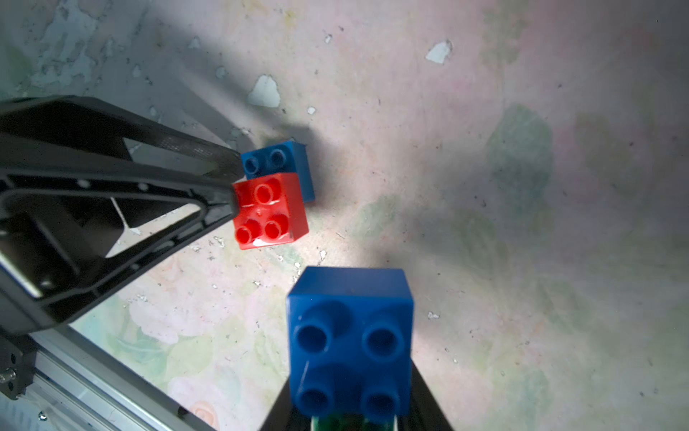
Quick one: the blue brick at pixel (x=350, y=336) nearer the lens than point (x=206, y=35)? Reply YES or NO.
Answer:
YES.
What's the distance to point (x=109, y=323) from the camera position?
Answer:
It's roughly 21.0 centimeters from the lens.
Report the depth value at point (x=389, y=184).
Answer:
14.3 centimeters.
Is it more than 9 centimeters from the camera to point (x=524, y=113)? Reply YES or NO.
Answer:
YES.
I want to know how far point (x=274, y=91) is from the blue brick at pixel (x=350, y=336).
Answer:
Estimated: 13.9 centimeters.
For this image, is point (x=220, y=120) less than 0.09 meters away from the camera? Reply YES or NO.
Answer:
NO.
